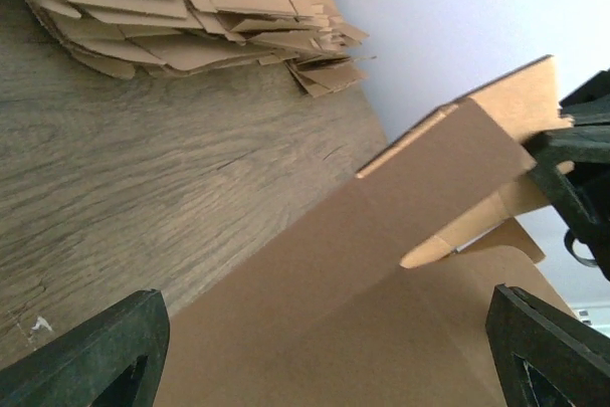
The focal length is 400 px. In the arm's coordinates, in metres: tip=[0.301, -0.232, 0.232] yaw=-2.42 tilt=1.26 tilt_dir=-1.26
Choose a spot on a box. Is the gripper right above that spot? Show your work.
Box: pixel (320, 321)
Going straight down, the gripper lands at: (7, 391)
Error right in the image ≈ 0.011 m
Error up in the image ≈ 0.002 m
Image right, in the arm's axes = (cos(yaw), sin(yaw)) = (cos(-2.42), sin(-2.42)) = (-0.751, -0.661)
Image up, in the arm's axes = (-sin(yaw), cos(yaw)) = (0.661, -0.751)
Move = error right × image right + error up × image up = 0.011 × (-0.751, -0.661) + 0.002 × (0.661, -0.751) = (-0.007, -0.009) m
Target = tip + move = (0.301, -0.232) + (-0.007, -0.009) = (0.294, -0.241) m
Distance to move = √((-0.007)² + (-0.009)²) = 0.011 m
Lined up (within 0.02 m)? 0.011 < 0.02, so yes
